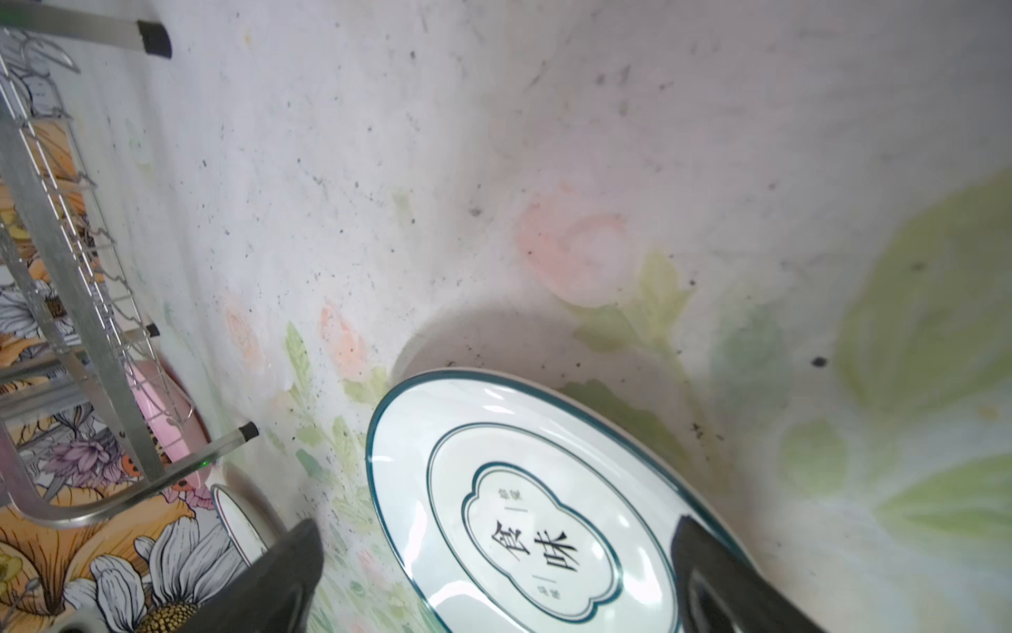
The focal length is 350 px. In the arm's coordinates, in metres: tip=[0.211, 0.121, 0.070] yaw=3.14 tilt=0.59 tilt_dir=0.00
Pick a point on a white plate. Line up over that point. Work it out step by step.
White plate: at (532, 508)
Going straight down, the gripper lands at: (557, 439)
Offset right in the picture ~ -0.013 m
Offset up in the picture ~ -0.050 m
Picture right, in the arm's axes = (cos(yaw), sin(yaw)) = (cos(3.14), sin(3.14)) = (-1.000, 0.002)
Picture up, in the arm's axes = (-sin(yaw), cos(yaw)) = (-0.002, -1.000)
Move = offset right * picture right + offset up * picture up = -0.013 * (-1.000, 0.002) + (-0.050) * (-0.002, -1.000) = (0.013, 0.050) m
New position = tip + move = (0.211, 0.121) + (0.013, 0.050) = (0.224, 0.171) m
Distance to move = sqrt(0.013**2 + 0.050**2) = 0.052 m
Lined up before the move (within 0.02 m)? 0.052 >= 0.02, so no
